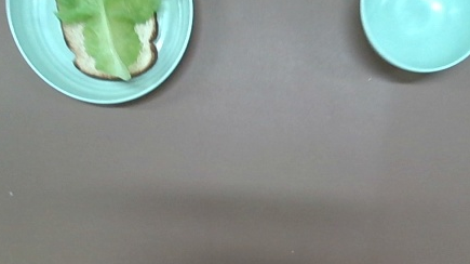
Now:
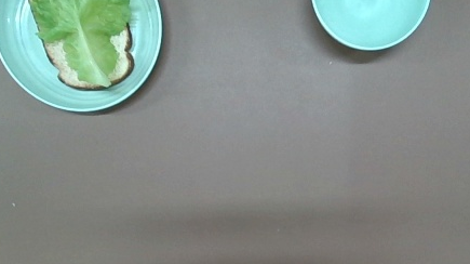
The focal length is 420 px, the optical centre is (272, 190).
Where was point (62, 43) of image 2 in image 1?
[81, 27]
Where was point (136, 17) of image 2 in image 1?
[165, 7]
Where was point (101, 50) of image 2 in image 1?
[123, 38]
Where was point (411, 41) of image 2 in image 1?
[460, 67]
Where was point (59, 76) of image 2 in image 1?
[75, 61]
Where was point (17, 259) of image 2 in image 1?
[9, 252]
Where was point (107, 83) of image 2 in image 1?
[126, 76]
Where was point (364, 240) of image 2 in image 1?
out of view
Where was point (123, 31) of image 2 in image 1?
[149, 21]
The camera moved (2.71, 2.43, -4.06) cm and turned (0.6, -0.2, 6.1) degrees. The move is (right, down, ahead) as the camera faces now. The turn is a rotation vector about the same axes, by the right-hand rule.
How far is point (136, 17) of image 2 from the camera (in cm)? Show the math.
In image 1: (165, 7)
Lens distortion: small
Without the rotation = (165, 7) rotated by (-0.6, 0.2, -6.1) degrees = (149, 25)
Shift in x = 149 - 136 = 13 px
Pixels from centre = 149 - 272 = -123 px
Depth = (focal length * move right - pixels from centre * move ahead) / shift = (420 * 2.71 - (-123) * (-4.06)) / 13 = (1138.2 - 499.38) / 13 = 638.82 / 13 = 49.1 cm
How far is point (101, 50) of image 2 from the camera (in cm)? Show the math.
In image 1: (123, 38)
Lens distortion: small
Without the rotation = (123, 38) rotated by (-0.6, 0.2, -6.1) degrees = (110, 60)
Shift in y = 60 - 50 = 10 px
Pixels from centre = 60 - 190 = -130 px
Depth = (focal length * move down - pixels from centre * move ahead) / shift = (420 * 2.43 - (-130) * (-4.06)) / 10 = (1020.6 - 527.8) / 10 = 492.8 / 10 = 49.3 cm
